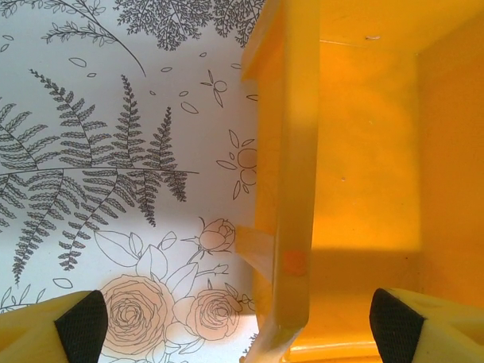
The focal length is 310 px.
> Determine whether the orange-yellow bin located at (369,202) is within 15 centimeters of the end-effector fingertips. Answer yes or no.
Yes
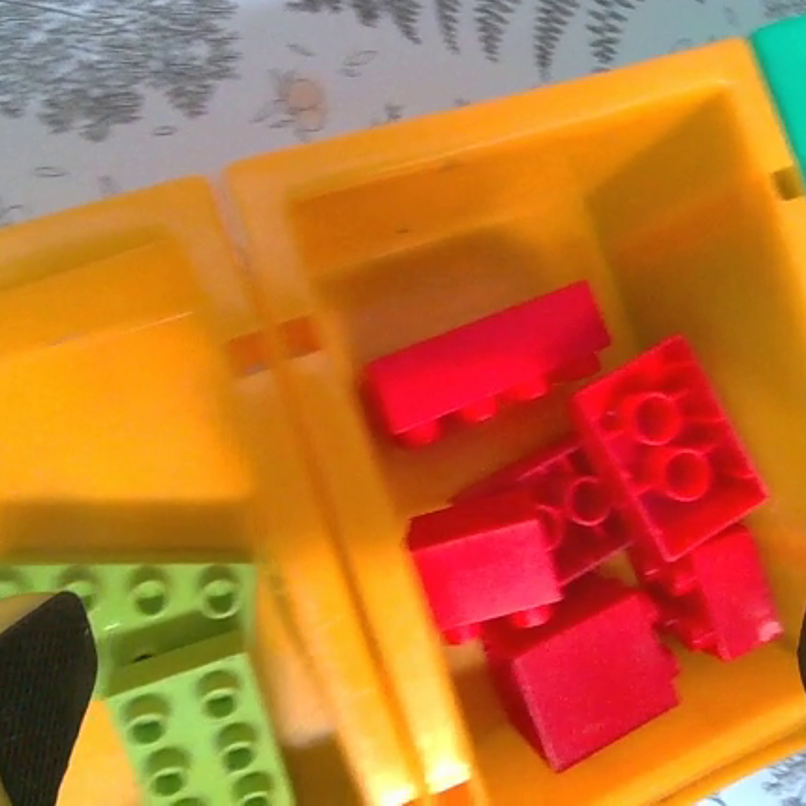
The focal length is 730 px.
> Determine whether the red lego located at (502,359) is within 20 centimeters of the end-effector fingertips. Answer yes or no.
Yes
